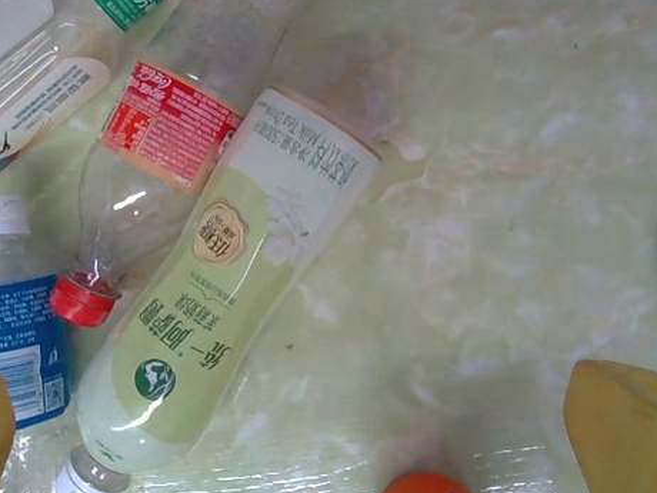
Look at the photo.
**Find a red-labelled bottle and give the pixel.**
<173, 127>

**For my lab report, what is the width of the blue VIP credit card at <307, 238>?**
I don't see a blue VIP credit card.

